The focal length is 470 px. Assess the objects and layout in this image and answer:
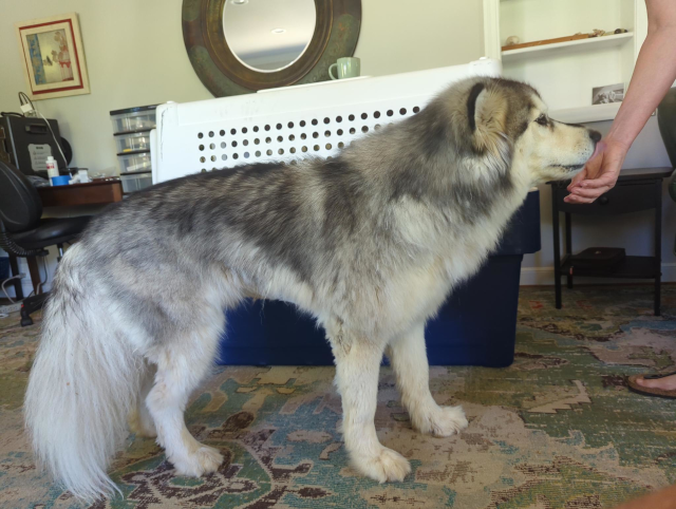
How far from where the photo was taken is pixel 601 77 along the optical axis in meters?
2.96

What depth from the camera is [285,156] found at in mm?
1908

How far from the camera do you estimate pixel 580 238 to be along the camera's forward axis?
3127mm

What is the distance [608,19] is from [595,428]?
263cm

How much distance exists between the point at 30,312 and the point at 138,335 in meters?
2.41

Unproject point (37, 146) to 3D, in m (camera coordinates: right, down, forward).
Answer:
(-2.40, -0.86, 3.73)

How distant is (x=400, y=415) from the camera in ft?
5.36

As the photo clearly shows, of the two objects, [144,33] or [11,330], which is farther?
[144,33]

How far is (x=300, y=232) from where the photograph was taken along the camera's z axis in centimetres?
128

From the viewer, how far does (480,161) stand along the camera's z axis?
1147 millimetres

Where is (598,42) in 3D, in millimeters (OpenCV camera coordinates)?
(1555, -1264, 2789)

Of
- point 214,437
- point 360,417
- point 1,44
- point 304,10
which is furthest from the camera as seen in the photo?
point 1,44

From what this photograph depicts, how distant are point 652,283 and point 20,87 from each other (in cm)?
509

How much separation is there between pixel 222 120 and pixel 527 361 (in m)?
1.65

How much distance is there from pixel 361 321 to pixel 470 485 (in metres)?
0.51

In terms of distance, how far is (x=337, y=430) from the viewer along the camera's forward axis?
1544 mm

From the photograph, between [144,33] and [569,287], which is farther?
[144,33]

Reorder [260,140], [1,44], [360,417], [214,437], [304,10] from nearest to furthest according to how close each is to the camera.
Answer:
[360,417]
[214,437]
[260,140]
[304,10]
[1,44]

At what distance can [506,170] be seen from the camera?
1.17m

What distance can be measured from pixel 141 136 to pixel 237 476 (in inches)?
114

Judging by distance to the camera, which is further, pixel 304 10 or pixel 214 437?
pixel 304 10

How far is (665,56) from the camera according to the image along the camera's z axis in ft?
4.65

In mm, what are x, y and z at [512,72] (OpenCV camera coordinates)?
(1145, -1193, 3059)
